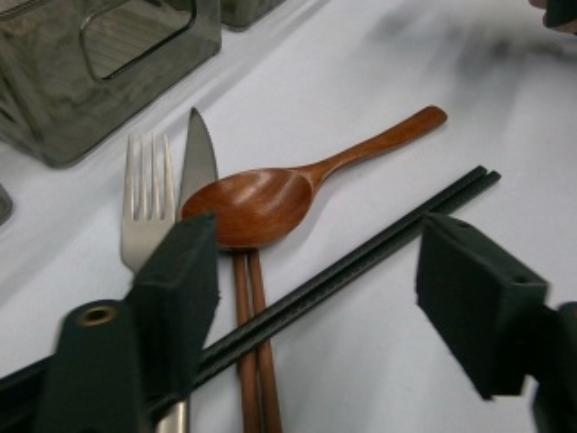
Query: For this image, is the black chopsticks located at <354, 266> less than 91 millimeters away from the camera? Yes or no?
Result: no
Query: Estimate the distance between the camera and the wooden spoon located at <282, 201>. [mm] A rough figure will do. Answer in a sentence.
Result: From the viewpoint of this photo, the wooden spoon located at <282, 201> is 178 millimeters away.
Query: What's the depth of the spot at <65, 275> in this frame? [mm] A rough figure will do. Answer in a sentence.
Result: The camera's distance to the spot at <65, 275> comes out to 163 millimeters.
Query: What's the depth of the brown chopsticks located at <253, 345> in this frame? [mm] A rough figure will do. Answer in a sentence.
Result: The depth at the brown chopsticks located at <253, 345> is 148 millimeters.
Query: The wooden spoon located at <282, 201> is how far from the spot at <280, 65>? [mm] A rough figure will do. Answer in a sentence.
Result: The distance from the spot at <280, 65> to the wooden spoon located at <282, 201> is 140 millimeters.
Query: How do the spot at <550, 217> and the spot at <357, 287> compare, which is closer to the camera? Answer in a sentence.
Result: Looking at the spot at <550, 217> and the spot at <357, 287>, the camera sits closer to the spot at <357, 287>.
